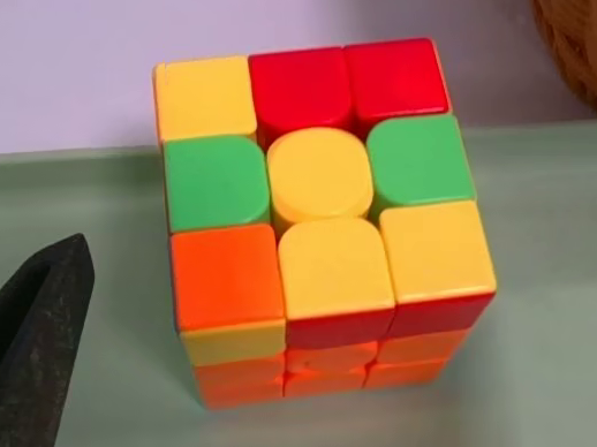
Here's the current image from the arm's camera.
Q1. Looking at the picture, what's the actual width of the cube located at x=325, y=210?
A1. The width across the cube located at x=325, y=210 works out to 19 millimeters.

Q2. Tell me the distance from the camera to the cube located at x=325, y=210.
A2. The range from the camera to the cube located at x=325, y=210 is 133 millimeters.

